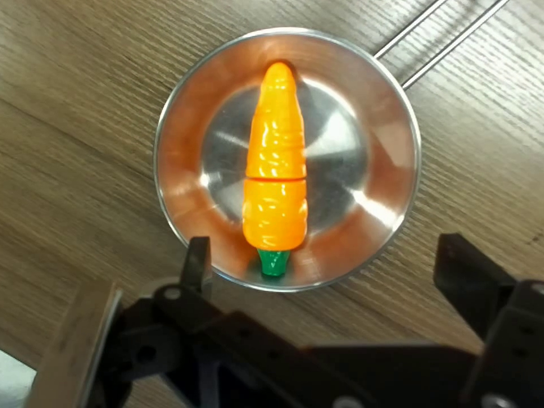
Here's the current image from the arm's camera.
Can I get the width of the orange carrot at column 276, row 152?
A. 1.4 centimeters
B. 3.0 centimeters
B
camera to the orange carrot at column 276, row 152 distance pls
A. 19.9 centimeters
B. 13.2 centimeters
A
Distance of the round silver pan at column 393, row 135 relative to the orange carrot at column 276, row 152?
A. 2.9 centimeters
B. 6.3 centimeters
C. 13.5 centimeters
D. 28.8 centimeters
B
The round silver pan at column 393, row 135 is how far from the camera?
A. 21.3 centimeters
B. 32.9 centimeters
A
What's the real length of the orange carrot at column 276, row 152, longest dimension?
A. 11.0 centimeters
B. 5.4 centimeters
A
